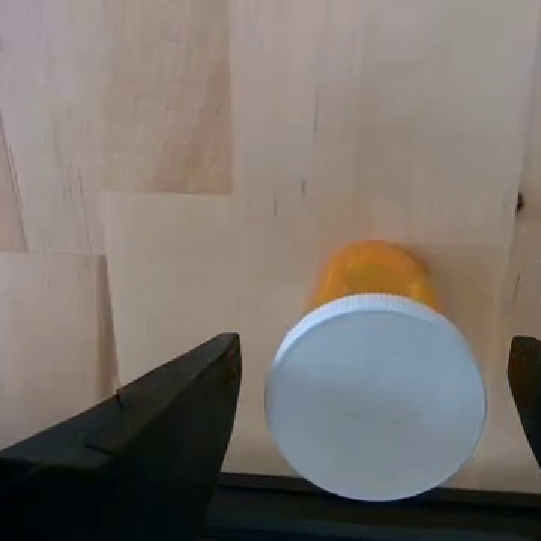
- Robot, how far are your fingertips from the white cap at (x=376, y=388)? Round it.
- 2 cm
